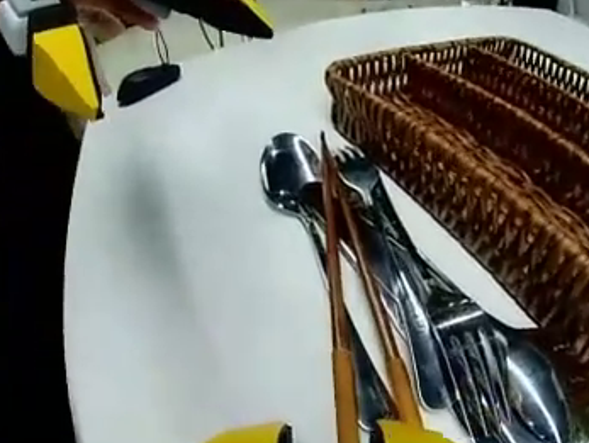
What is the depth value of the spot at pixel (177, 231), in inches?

around 9.6 inches

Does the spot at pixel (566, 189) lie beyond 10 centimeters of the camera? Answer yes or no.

yes

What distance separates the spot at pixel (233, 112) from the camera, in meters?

around 0.361 meters

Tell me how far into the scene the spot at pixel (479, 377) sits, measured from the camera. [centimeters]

around 13.1 centimeters

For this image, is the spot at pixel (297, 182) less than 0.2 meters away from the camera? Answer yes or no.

no

